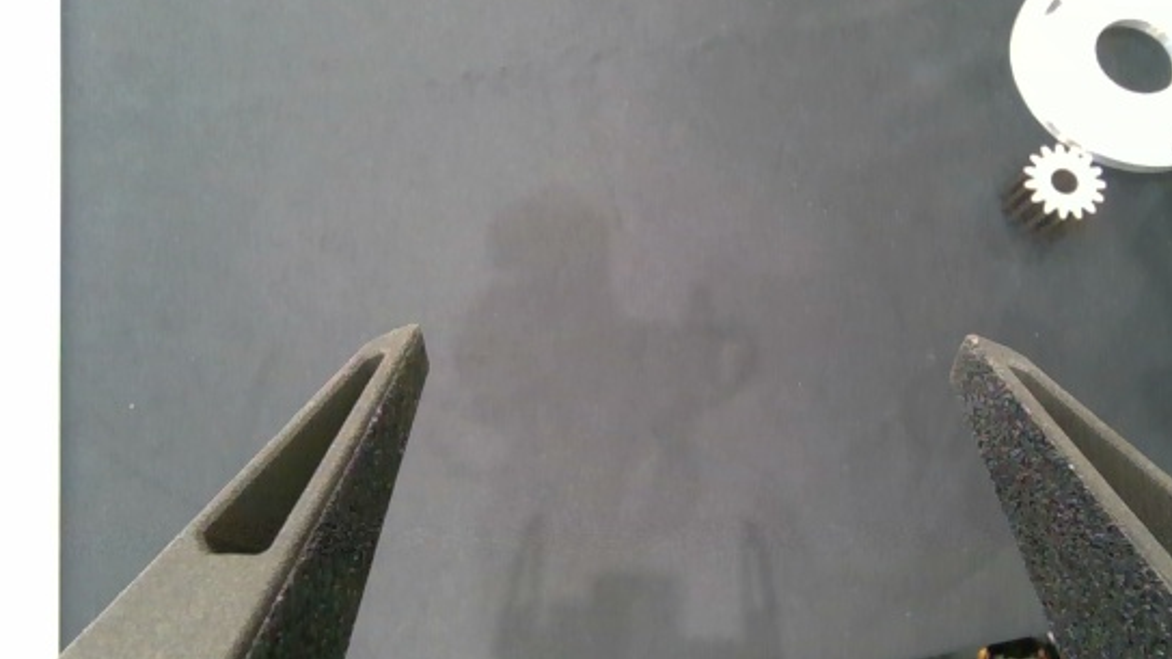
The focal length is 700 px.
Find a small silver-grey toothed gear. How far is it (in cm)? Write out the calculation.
Location: (1056, 191)
Endpoints: (1033, 230), (1083, 151)
Apparent size = √((1083 − 1033)² + (230 − 151)²) = 93 px
Physical size ≈ 4.6 cm
Distance = focal length × physical size ÷ apparent size = 700 × 4.6 ÷ 93 = 34.6 cm
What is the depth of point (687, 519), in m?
0.345
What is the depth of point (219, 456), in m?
0.344
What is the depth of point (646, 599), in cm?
33.6
